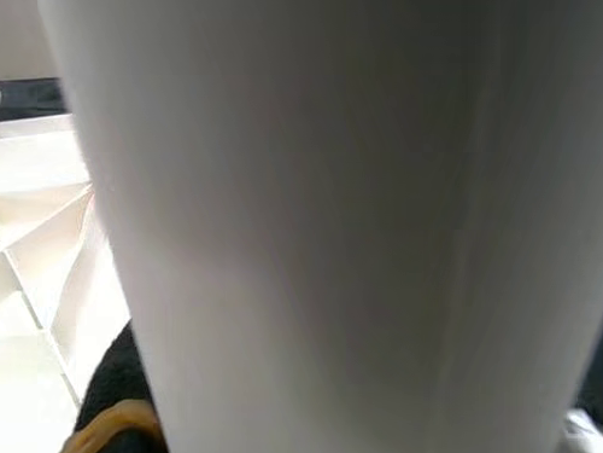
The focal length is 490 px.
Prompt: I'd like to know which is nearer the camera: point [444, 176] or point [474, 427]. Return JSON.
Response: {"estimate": "point [444, 176]"}

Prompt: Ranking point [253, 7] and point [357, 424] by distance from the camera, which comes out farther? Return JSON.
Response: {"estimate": "point [357, 424]"}

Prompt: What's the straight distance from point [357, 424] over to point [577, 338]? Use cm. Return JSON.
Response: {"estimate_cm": 3.0}

